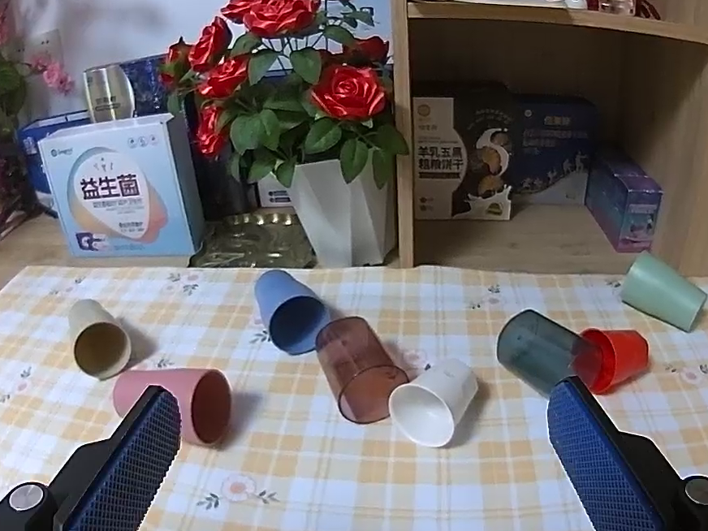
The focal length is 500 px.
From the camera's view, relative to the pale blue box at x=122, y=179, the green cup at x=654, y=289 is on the right.
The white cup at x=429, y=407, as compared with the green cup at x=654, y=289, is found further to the left in the image.
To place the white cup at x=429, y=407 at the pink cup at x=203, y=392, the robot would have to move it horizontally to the left in the image.
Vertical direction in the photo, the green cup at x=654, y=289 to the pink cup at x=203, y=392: down.
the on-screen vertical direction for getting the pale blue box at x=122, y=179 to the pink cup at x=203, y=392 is down
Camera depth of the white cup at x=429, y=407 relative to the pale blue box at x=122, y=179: closer.
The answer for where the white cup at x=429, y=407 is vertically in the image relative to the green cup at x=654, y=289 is down.
